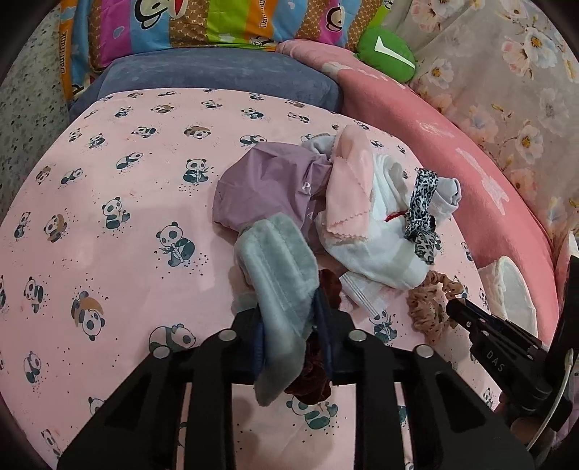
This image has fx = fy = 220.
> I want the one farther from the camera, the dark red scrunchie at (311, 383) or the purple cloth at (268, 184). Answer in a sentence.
Of the dark red scrunchie at (311, 383) and the purple cloth at (268, 184), the one with the larger depth is the purple cloth.
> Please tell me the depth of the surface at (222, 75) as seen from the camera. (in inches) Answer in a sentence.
From the look of it, the surface at (222, 75) is 15.3 in from the camera.
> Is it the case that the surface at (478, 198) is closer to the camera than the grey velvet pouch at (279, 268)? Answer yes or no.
No
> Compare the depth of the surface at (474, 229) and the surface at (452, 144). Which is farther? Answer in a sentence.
From the camera's viewpoint, the farther of the surface at (474, 229) and the surface at (452, 144) is the surface at (452, 144).
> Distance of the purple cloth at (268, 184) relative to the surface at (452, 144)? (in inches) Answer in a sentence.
Going straight from the surface at (452, 144) to the purple cloth at (268, 184) covers 22.6 in.
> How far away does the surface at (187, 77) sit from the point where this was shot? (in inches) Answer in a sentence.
The range from the camera to the surface at (187, 77) is 13.5 in.
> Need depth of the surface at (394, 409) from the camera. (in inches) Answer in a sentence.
The image puts the surface at (394, 409) at a depth of 1.6 in.
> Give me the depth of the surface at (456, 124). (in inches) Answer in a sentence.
The image puts the surface at (456, 124) at a depth of 31.1 in.
